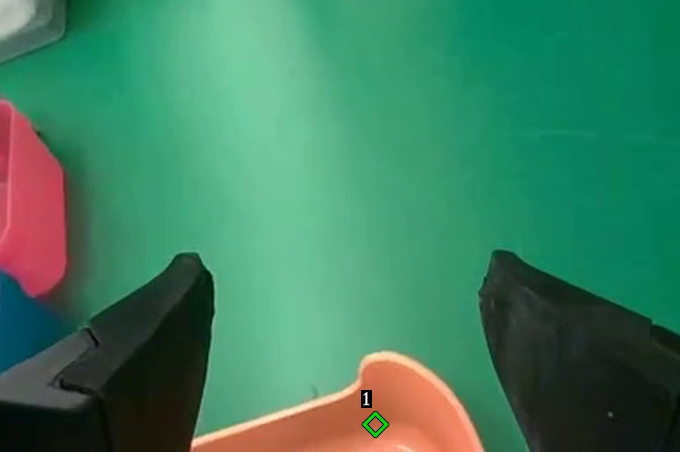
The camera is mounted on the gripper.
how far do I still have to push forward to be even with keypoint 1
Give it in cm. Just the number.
11.2
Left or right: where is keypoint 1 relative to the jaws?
right
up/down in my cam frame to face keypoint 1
down
